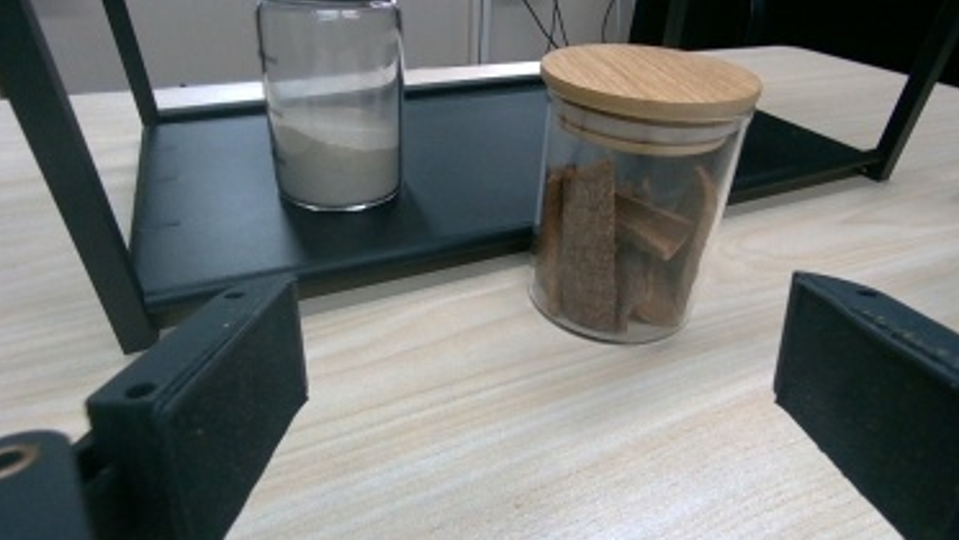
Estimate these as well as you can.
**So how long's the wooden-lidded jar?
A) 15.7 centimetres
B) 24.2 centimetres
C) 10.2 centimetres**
C

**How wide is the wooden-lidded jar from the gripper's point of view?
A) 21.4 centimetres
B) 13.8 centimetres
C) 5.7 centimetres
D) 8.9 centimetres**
C

